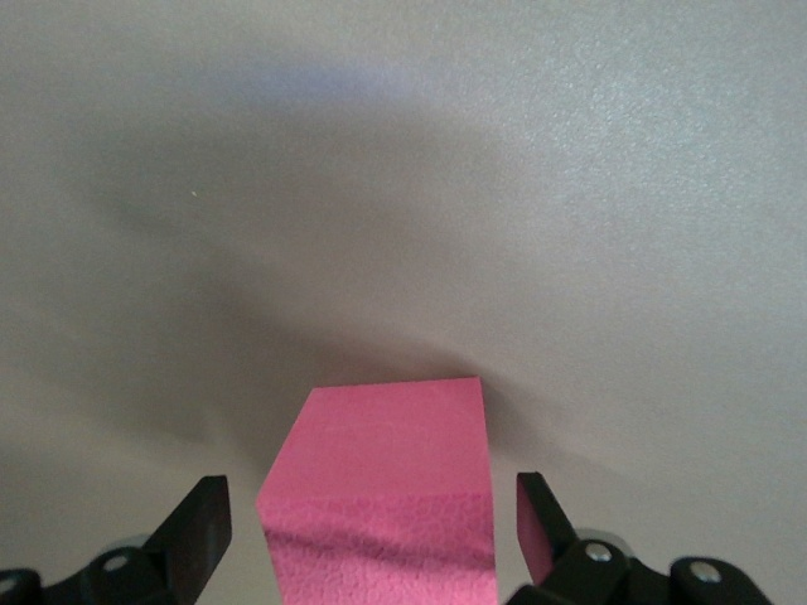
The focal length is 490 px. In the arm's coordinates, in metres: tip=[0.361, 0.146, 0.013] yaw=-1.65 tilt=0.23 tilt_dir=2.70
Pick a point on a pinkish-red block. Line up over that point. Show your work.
Pinkish-red block: at (376, 501)
Going straight down, the gripper lands at: (374, 481)
Gap right in the picture ≈ 0.006 m
Gap up in the picture ≈ 0.027 m (measured in the arm's xy plane; from this camera angle, the point appears below the landing spot)
Picture right, in the arm's axes = (cos(yaw), sin(yaw)) = (cos(-1.65), sin(-1.65)) = (-0.079, -0.997)
Picture up, in the arm's axes = (-sin(yaw), cos(yaw)) = (0.997, -0.079)
Move = gap right × picture right + gap up × picture up = 0.006 × (-0.079, -0.997) + 0.027 × (0.997, -0.079) = (0.026, -0.008) m
New position = tip + move = (0.361, 0.146) + (0.026, -0.008) = (0.387, 0.138) m
Length of the move = √(0.026² + (-0.008)²) = 0.027 m
Lined up to begin with (within 0.02 m)? 0.027 ≥ 0.02, so no
